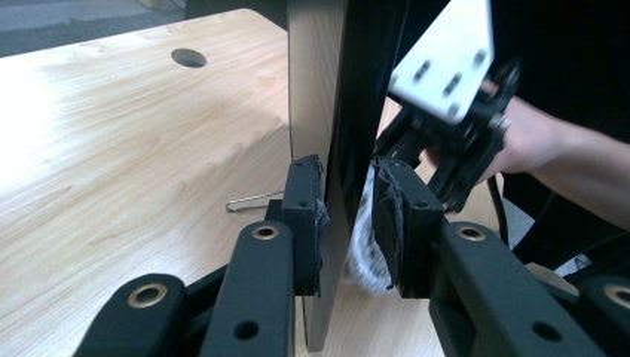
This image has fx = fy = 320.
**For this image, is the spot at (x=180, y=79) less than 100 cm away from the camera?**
Yep.

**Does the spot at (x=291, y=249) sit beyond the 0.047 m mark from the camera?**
Yep.

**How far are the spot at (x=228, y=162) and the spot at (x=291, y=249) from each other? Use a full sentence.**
A straight line from the spot at (x=228, y=162) to the spot at (x=291, y=249) would be 31.3 cm long.

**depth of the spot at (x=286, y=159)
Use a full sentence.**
The spot at (x=286, y=159) appears at a camera distance of 40.3 cm.

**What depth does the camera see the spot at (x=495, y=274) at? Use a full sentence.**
From the lens, the spot at (x=495, y=274) is about 5.9 cm away.

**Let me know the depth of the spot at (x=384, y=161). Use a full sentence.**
From the lens, the spot at (x=384, y=161) is about 10.3 cm away.

